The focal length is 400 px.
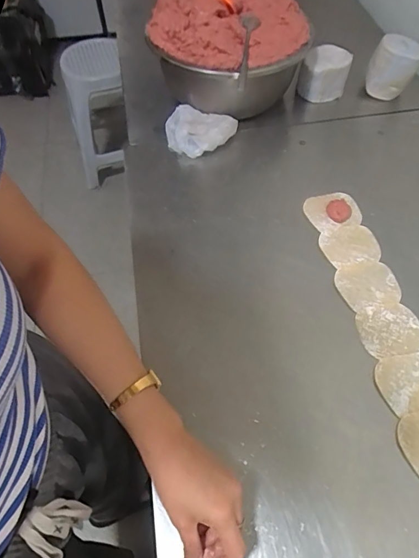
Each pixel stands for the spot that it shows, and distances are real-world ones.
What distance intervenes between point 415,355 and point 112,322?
1.221 feet

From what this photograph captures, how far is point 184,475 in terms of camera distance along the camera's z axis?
0.37 m

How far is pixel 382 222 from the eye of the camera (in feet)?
2.03

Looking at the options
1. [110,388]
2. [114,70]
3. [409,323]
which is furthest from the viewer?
[114,70]

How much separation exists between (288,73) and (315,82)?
6.4cm

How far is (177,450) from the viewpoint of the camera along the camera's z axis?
37.5 centimetres

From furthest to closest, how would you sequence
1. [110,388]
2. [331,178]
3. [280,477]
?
[331,178]
[280,477]
[110,388]

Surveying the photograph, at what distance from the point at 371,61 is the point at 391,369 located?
605mm

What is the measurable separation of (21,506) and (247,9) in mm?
811

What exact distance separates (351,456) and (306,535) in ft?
0.30

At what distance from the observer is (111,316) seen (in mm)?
399

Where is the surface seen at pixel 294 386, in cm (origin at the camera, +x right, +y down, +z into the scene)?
(10.3, 12.9, 48.8)

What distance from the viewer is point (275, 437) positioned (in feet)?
1.50

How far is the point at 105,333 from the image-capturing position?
386 millimetres

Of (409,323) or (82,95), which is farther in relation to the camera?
(82,95)

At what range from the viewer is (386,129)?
716mm

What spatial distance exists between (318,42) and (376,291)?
0.49 meters

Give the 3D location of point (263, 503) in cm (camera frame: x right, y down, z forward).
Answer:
(5.7, 23.5, 42.6)

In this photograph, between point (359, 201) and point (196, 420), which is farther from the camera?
point (359, 201)

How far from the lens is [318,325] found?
53.4 cm

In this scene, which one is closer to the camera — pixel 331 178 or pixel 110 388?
pixel 110 388

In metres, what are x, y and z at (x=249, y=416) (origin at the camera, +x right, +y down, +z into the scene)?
(0.046, 0.159, 0.468)

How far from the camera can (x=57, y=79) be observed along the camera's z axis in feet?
7.04
